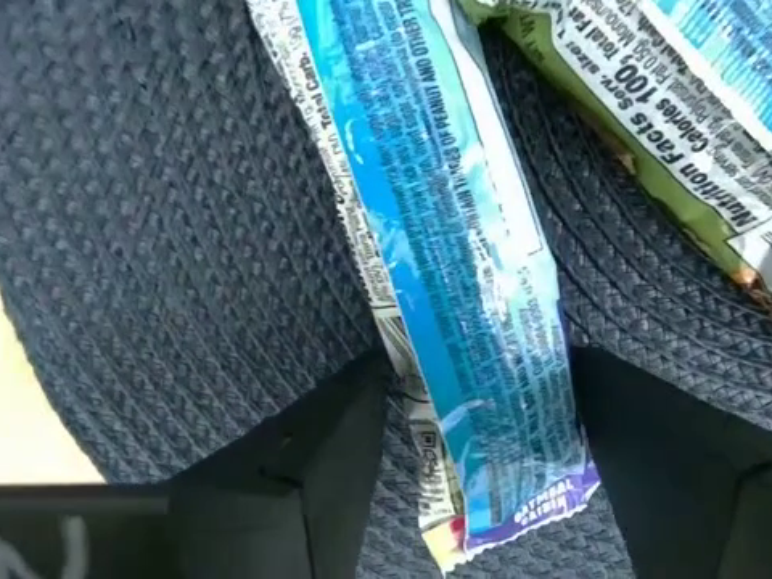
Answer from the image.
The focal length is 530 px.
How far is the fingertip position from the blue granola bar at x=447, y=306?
0.032 m
